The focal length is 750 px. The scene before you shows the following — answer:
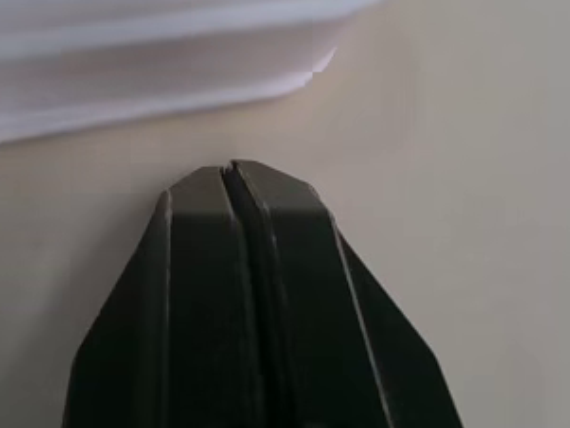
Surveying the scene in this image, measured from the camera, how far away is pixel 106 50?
3.16 inches

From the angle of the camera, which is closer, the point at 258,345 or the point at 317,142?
the point at 258,345

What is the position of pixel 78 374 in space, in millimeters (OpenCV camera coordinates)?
(-17, 13, 62)

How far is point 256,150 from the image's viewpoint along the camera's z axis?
0.346 feet

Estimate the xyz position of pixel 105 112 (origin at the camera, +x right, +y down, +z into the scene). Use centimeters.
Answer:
(-2.3, -1.3, 9.4)

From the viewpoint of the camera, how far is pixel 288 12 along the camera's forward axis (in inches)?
3.47

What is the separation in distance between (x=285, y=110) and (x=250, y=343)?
5.3 centimetres

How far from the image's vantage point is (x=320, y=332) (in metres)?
0.063

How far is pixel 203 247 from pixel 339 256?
13 mm

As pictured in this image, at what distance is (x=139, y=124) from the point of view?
9.8 centimetres

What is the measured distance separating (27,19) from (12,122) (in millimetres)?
17

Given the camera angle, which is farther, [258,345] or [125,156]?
[125,156]

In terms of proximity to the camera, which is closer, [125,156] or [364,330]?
[364,330]

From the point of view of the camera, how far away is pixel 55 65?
3.15 inches

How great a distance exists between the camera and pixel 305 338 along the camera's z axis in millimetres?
62

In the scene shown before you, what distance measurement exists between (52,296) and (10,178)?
0.016m

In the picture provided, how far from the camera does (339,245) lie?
7.4 cm

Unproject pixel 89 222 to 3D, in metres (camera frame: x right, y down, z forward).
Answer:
(-0.025, 0.001, 0.092)

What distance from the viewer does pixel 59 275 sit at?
90mm

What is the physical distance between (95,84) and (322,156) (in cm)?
3.6

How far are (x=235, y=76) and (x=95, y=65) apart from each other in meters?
0.023
